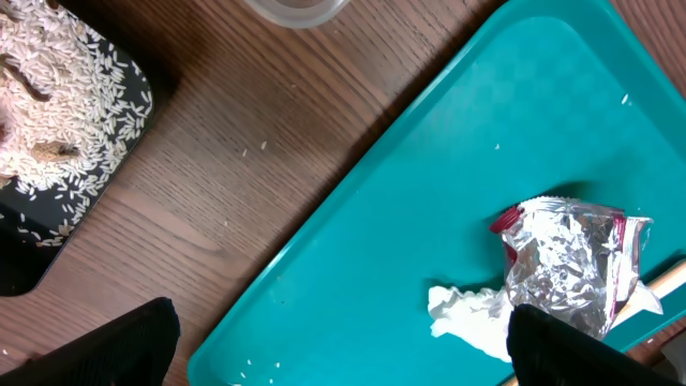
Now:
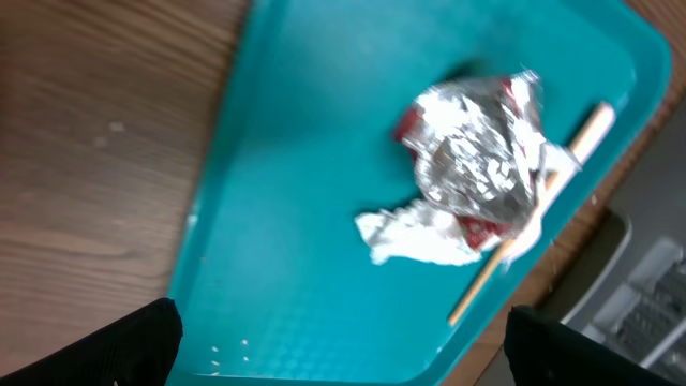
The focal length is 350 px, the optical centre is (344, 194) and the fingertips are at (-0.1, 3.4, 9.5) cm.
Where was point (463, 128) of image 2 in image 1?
[555, 238]
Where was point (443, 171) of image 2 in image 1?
[528, 273]
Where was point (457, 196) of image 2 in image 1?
[529, 298]
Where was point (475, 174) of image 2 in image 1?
[553, 282]
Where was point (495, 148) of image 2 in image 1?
[584, 266]
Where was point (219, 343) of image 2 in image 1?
[255, 358]
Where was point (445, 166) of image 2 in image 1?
[531, 269]
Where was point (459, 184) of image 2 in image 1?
[533, 287]
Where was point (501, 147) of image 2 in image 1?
[590, 267]
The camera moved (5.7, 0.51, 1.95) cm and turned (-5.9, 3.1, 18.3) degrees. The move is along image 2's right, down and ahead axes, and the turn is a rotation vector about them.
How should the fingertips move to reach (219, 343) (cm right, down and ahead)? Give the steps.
In image 1: (255, 358)
Lens distortion: small
Corrected for the turn = (255, 358) rotated by (5.9, -3.1, -18.3) degrees = (288, 339)
Parallax in x = 288 - 219 = 69 px
Pixels from centre = 288 - 344 = -56 px
Depth = (focal length × move right - pixels from centre × move ahead) / parallax = (350 × 5.7 - (-56) × 1.95) / 69 = (1995 - (-109.2)) / 69 = 2104.2 / 69 = 30.5 cm
Right of the camera ≈ -11.1 cm
Down from the camera ≈ 13.2 cm
From the fingertips = (right, down, depth) - fingertips = (-11.1, 13.2, 30.5) - (-0.1, 3.4, 9.5) = (-11.0, 9.8, 21.0) cm
Between the fingers? no
